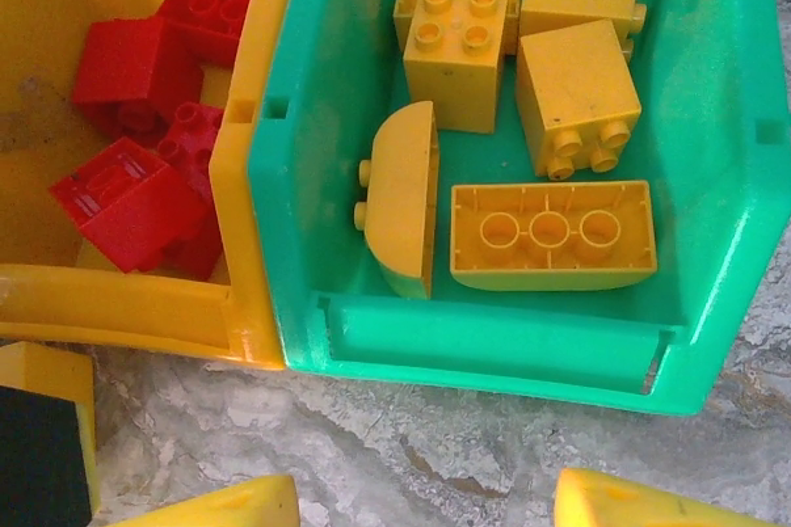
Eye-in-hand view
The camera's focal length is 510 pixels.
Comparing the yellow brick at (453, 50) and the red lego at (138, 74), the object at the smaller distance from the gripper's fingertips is the yellow brick.
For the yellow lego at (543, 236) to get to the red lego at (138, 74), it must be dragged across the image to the left.
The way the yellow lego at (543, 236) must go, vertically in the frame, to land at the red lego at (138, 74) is up.
